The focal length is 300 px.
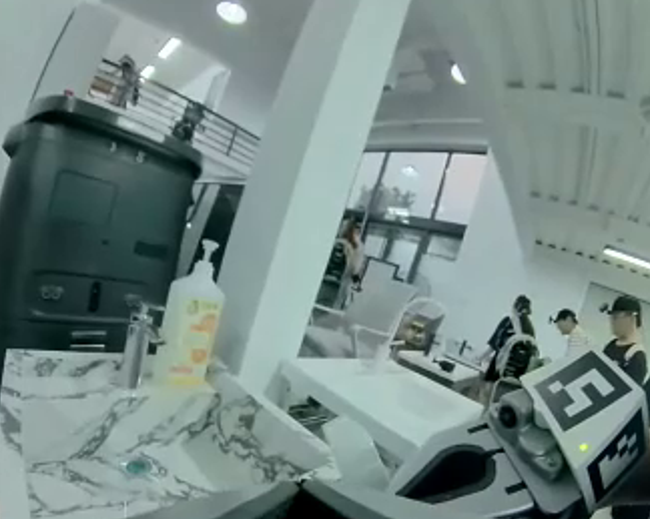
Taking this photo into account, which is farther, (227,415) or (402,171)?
(402,171)

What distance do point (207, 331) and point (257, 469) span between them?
295 millimetres

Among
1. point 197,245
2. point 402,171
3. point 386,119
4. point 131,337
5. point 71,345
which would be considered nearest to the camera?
point 131,337

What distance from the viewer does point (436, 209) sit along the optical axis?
18.863 feet

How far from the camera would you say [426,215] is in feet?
19.148

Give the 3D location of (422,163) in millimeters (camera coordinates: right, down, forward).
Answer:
(1947, -1973, 6086)

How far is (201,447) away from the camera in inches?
21.30

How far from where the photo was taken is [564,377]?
0.575 feet

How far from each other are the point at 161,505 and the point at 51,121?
0.879 meters

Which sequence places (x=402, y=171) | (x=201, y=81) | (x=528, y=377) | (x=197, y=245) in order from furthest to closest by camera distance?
1. (x=402, y=171)
2. (x=201, y=81)
3. (x=197, y=245)
4. (x=528, y=377)

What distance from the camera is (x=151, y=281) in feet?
2.730

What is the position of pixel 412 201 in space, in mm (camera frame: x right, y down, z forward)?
(1722, -1180, 6047)

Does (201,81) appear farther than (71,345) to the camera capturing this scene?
Yes

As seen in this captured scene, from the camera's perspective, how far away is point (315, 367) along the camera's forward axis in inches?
35.46

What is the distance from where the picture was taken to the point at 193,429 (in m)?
0.552

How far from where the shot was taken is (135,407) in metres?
0.449

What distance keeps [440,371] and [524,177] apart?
2568 millimetres

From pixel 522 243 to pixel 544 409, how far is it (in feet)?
17.362

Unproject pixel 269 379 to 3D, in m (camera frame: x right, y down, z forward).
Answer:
(-0.164, 0.356, 0.841)

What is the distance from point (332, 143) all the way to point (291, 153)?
116mm

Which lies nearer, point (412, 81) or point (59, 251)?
point (59, 251)

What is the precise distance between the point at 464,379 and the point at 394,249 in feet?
15.051

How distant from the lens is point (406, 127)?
571.8 cm
